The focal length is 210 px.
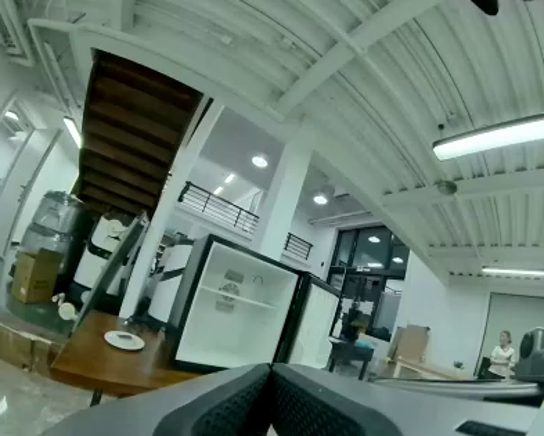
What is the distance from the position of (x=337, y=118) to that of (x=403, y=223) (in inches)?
122.05

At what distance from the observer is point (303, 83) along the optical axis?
2.545m

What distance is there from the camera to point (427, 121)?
2463 mm

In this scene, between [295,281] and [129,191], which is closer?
[295,281]

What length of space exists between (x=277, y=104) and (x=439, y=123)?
224.0 cm

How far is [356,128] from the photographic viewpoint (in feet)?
10.261

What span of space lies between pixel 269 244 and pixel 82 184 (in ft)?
14.775

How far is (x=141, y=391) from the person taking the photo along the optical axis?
54.7 centimetres

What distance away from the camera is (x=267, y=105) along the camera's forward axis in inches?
116.92

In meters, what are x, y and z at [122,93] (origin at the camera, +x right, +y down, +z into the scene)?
(-2.373, -2.159, 2.900)

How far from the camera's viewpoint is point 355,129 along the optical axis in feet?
10.387

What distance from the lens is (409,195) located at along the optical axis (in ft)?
12.497

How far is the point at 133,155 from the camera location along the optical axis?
3.707m

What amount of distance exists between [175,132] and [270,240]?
2.672 metres

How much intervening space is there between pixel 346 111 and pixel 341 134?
48.0cm

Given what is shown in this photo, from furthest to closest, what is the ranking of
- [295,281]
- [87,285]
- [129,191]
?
1. [129,191]
2. [87,285]
3. [295,281]

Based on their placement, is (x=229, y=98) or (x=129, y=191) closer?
(x=229, y=98)

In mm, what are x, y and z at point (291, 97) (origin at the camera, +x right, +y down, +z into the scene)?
(258, -1642, 2769)

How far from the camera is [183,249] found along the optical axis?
103.21 inches

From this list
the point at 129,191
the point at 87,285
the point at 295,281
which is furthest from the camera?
the point at 129,191

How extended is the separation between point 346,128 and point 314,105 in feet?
1.966

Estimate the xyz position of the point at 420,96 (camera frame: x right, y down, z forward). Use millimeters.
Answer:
(1786, -1590, 2220)
